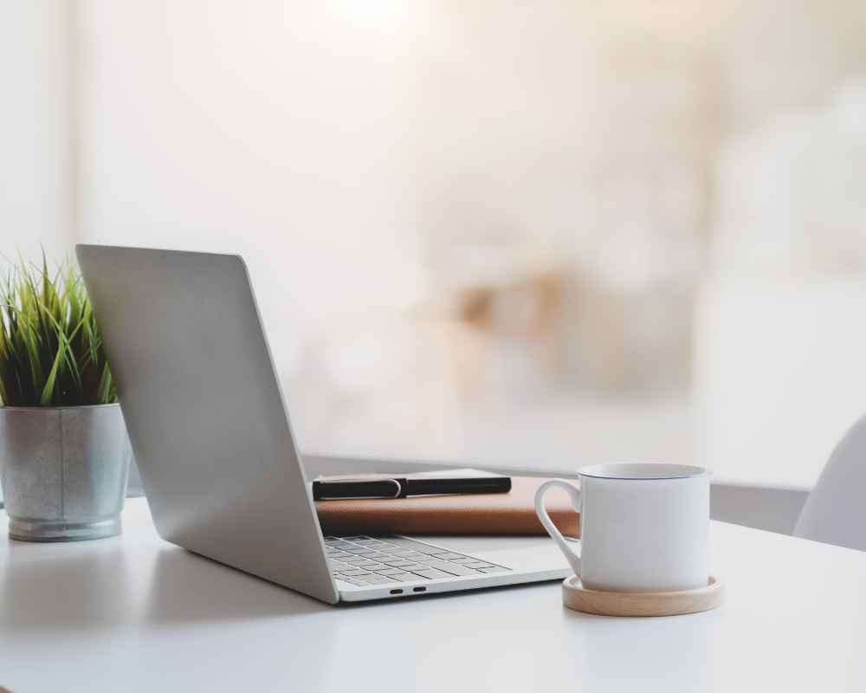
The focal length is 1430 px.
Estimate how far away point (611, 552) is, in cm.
81.2
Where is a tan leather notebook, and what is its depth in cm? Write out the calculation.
Location: (453, 513)
Edges: (320, 518), (572, 510)
Apparent size = sqrt((572 - 320)^2 + (518 - 510)^2) = 252 px
True size ≈ 18.0 cm
Distance = focal length * true size / apparent size = 1430 * 18.0 / 252 = 102.1 cm
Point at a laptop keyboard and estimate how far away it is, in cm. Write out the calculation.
Location: (397, 560)
Edges: (328, 557), (508, 569)
Apparent size = sqrt((508 - 328)^2 + (569 - 557)^2) = 180 px
True size ≈ 11.5 cm
Distance = focal length * true size / apparent size = 1430 * 11.5 / 180 = 91.4 cm
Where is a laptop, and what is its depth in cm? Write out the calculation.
Location: (248, 439)
Edges: (75, 249), (415, 595)
Apparent size = sqrt((415 - 75)^2 + (595 - 249)^2) = 485 px
True size ≈ 30.0 cm
Distance = focal length * true size / apparent size = 1430 * 30.0 / 485 = 88.5 cm
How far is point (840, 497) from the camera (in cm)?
114.5
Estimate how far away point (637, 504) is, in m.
0.806
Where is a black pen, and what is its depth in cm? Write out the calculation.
Location: (408, 487)
Edges: (313, 490), (510, 483)
Apparent size = sqrt((510 - 313)^2 + (490 - 483)^2) = 197 px
True size ≈ 14.5 cm
Distance = focal length * true size / apparent size = 1430 * 14.5 / 197 = 105.3 cm
